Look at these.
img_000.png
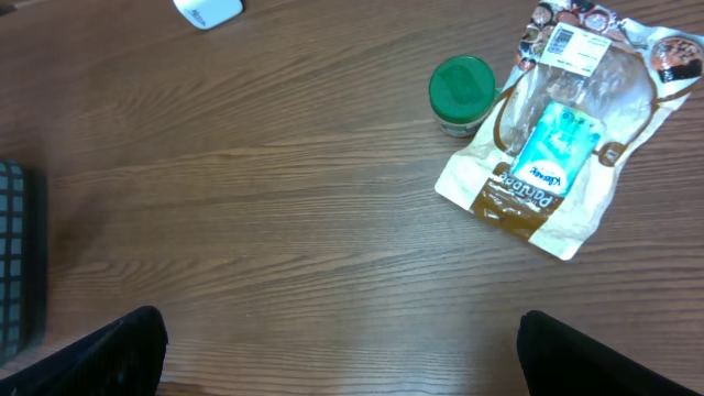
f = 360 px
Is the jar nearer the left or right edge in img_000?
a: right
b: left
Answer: a
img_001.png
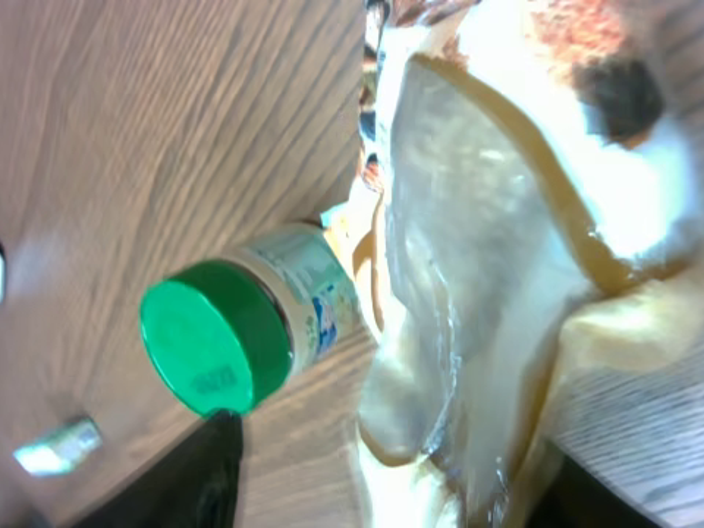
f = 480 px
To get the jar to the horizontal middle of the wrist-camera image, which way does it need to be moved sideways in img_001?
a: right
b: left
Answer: a
